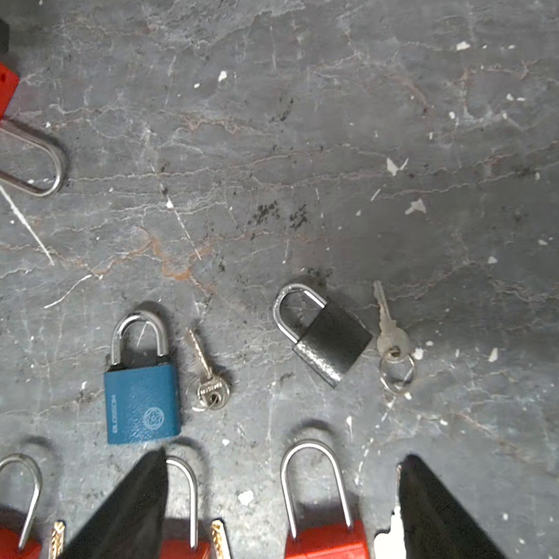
Q1. Drag the blue padlock at (142, 388) horizontally toward the nearest side edge of the frame. Which of its sides is at the back, right or left?
A1. right

Q2. Which side of the key at (217, 529) needs a block so the black padlock at (333, 342) can't slide sideways into it, right or left, from the camera's view?
A2. right

Q3. A hand sweeping in sideways from the left side of the frame would come level with which one first, the key at (217, 529) or the red padlock at (326, 553)?
A3. the key

Q4. To put a marker next to the blue padlock at (142, 388) on the side farthest from the black padlock at (333, 342), should it go on the left or right of the blue padlock at (142, 388) in the photo?
A4. left

